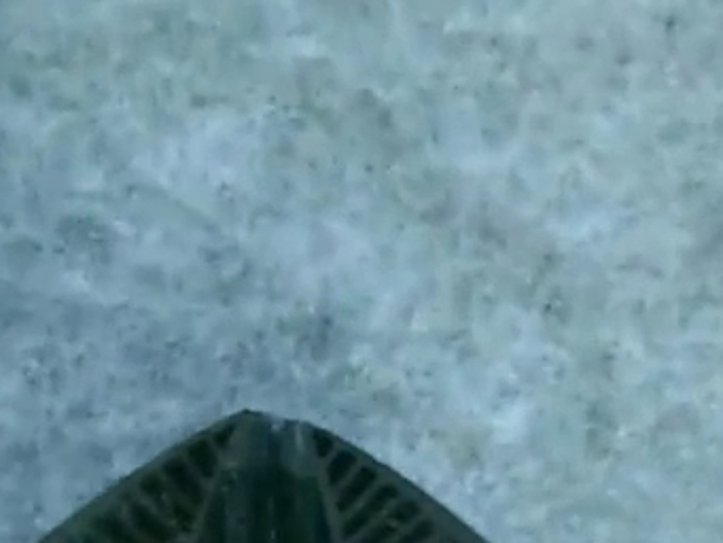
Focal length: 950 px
Q1. I need to know: is the spot at (x=342, y=363) over 0.2 meters from the camera?
A1. No

Q2. From where this photo was taken, how far away is the spot at (x=482, y=153), in m?
A2. About 0.124 meters.

Q3. Depth of the spot at (x=32, y=60) from the viewer, in m?
A3. About 0.123 meters from the camera.

Q4. Under 0.2 meters from the camera, the spot at (x=645, y=102)?
A4. Yes

Q5. At what distance from the camera does the spot at (x=603, y=215) appear, in m?
A5. Estimated at 0.124 meters.

Q6. How far back from the lens is the spot at (x=543, y=79), in m?
A6. Roughly 0.125 meters.

Q7. Give me the depth of the spot at (x=60, y=211). Answer in m.
A7. Roughly 0.121 meters from the viewpoint.

